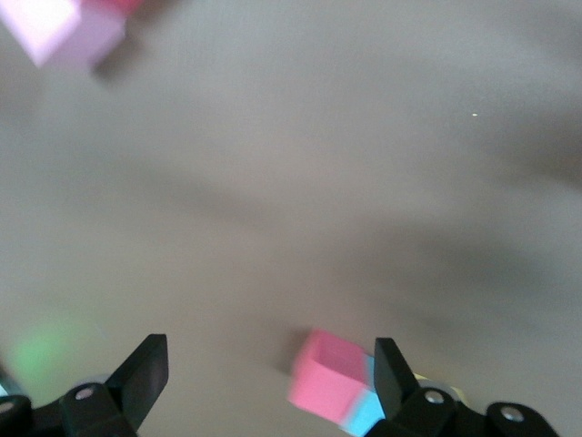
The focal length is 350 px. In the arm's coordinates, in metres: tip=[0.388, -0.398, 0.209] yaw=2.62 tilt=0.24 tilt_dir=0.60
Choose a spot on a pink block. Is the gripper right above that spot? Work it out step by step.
Pink block: at (330, 380)
Spot straight below the gripper: (305, 218)
Offset right in the picture ≈ 0.029 m
Offset up in the picture ≈ -0.156 m
Picture right, in the arm's axes = (cos(yaw), sin(yaw)) = (cos(2.62), sin(2.62)) = (-0.867, 0.498)
Picture up, in the arm's axes = (-sin(yaw), cos(yaw)) = (-0.498, -0.867)
Move = offset right × picture right + offset up × picture up = 0.029 × (-0.867, 0.498) + (-0.156) × (-0.498, -0.867) = (0.053, 0.150) m
Target = tip + move = (0.388, -0.398) + (0.053, 0.150) = (0.441, -0.248) m
Distance to move = √(0.053² + 0.150²) = 0.159 m
Lined up (within 0.02 m)? 0.159 ≥ 0.02, so no
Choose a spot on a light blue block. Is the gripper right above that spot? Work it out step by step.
Light blue block: at (366, 413)
Spot straight below the gripper: (305, 218)
Offset right in the picture ≈ 0.068 m
Offset up in the picture ≈ -0.200 m
Picture right, in the arm's axes = (cos(yaw), sin(yaw)) = (cos(2.62), sin(2.62)) = (-0.867, 0.498)
Picture up, in the arm's axes = (-sin(yaw), cos(yaw)) = (-0.498, -0.867)
Move = offset right × picture right + offset up × picture up = 0.068 × (-0.867, 0.498) + (-0.200) × (-0.498, -0.867) = (0.041, 0.207) m
Target = tip + move = (0.388, -0.398) + (0.041, 0.207) = (0.429, -0.191) m
Distance to move = √(0.041² + 0.207²) = 0.211 m
Lined up (within 0.02 m)? 0.211 ≥ 0.02, so no
